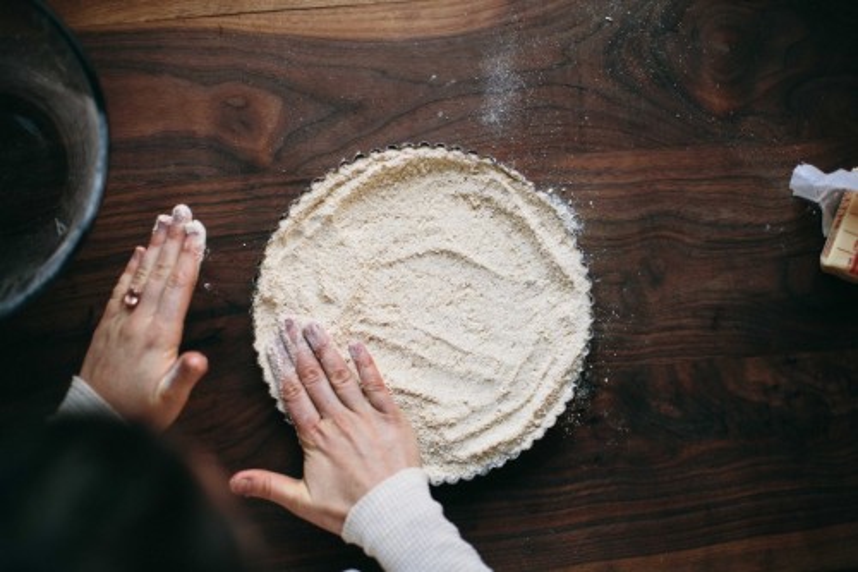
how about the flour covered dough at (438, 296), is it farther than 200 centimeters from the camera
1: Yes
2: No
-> 2: No
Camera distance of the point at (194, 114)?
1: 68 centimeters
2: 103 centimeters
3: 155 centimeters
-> 2: 103 centimeters
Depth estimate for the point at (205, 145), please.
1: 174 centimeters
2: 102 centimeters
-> 2: 102 centimeters
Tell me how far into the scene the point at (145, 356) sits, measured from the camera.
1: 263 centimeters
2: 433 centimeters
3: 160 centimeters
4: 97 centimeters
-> 4: 97 centimeters
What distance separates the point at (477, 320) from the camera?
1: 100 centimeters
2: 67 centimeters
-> 1: 100 centimeters
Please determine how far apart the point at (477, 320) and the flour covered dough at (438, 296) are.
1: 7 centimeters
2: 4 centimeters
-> 2: 4 centimeters
